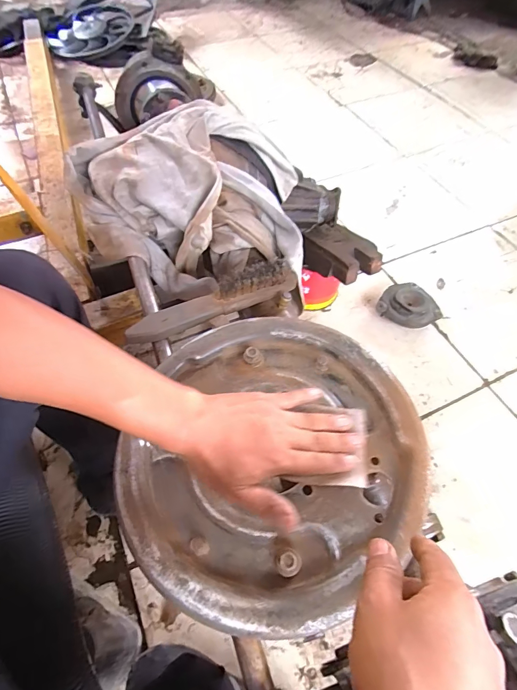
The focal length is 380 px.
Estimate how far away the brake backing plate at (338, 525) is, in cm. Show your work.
Edge pixels: (270, 318), (270, 641)
Real span parallel to the image plane ≈ 32.0 cm
Apparent span = 641 - 318 = 323 px
Depth = focal length × real span / apparent span = 380 × 32.0 / 323 = 37.6 cm
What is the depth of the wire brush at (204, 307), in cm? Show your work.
Edge pixels: (126, 339), (291, 269)
Real span parallel to the image plane ≈ 23.3 cm
Apparent span = √((291 - 126)² + (339 - 269)²) = 179 px
Depth = focal length × real span / apparent span = 380 × 23.3 / 179 = 49.5 cm
